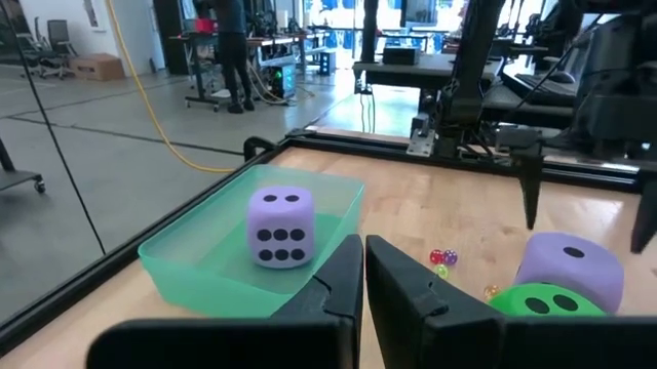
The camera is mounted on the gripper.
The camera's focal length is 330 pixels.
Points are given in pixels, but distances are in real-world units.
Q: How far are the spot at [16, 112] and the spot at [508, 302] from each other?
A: approx 503.2 centimetres
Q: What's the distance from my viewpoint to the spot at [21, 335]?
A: Depth: 31.2 centimetres.
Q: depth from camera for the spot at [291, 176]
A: 53.4 centimetres from the camera.
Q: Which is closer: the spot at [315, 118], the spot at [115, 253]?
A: The spot at [115, 253] is closer.
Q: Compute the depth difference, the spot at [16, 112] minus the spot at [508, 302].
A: Just about 337.3 centimetres.
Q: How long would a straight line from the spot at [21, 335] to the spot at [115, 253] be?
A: About 11.4 centimetres apart.
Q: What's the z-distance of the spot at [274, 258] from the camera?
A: Roughly 40.8 centimetres.
